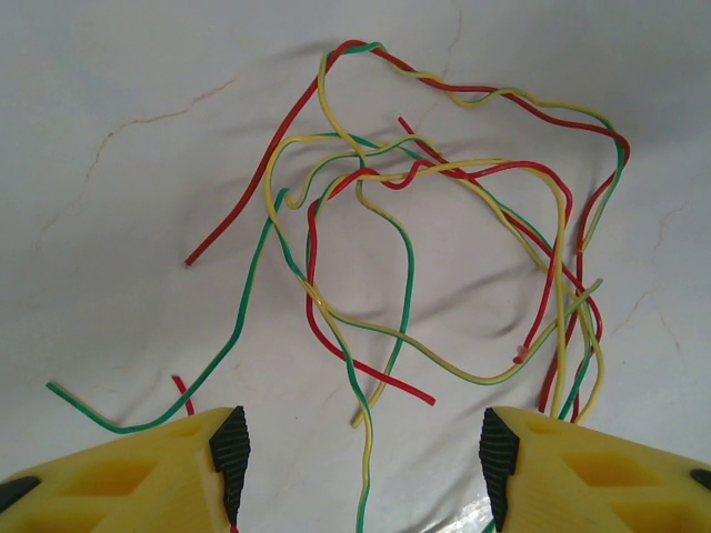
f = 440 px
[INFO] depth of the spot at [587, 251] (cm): 25
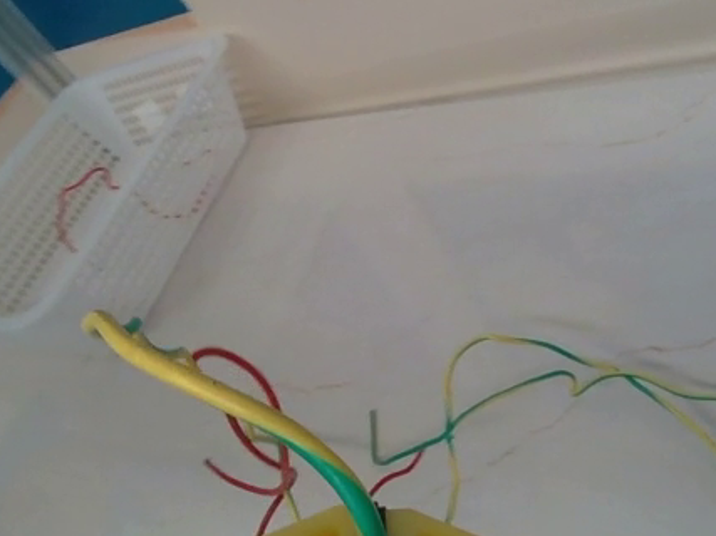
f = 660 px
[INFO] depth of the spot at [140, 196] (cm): 55
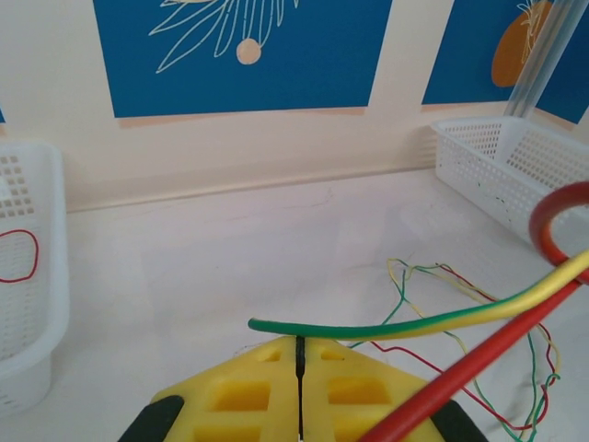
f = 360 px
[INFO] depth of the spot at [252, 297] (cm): 43
